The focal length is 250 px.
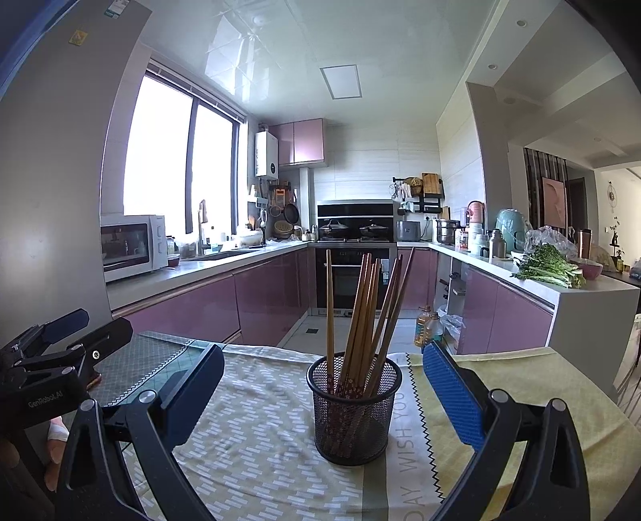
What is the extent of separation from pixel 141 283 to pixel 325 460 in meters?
0.811

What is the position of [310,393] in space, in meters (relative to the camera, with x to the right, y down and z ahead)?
(-0.016, 0.166, 0.325)

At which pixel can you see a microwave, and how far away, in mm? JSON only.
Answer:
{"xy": [134, 247], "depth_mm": 772}

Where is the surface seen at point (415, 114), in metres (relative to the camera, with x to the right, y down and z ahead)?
(1.073, -1.871, 2.229)

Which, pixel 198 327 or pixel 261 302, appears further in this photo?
pixel 261 302

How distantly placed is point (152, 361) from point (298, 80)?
2.288m

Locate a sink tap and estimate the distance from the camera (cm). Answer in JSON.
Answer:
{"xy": [200, 229], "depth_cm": 155.8}

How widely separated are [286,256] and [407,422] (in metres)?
1.889

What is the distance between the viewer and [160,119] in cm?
120.8

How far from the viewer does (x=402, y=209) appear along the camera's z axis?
8.922 feet

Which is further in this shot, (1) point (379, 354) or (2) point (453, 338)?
(2) point (453, 338)

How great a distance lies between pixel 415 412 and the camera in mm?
265

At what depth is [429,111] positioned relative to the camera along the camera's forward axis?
2.088 meters

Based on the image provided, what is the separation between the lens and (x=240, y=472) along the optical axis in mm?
181

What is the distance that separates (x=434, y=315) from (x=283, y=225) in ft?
6.483

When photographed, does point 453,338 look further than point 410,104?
No

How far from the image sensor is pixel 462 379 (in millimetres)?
78

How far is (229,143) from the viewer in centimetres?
218.8

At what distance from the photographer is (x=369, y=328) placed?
25.1 cm
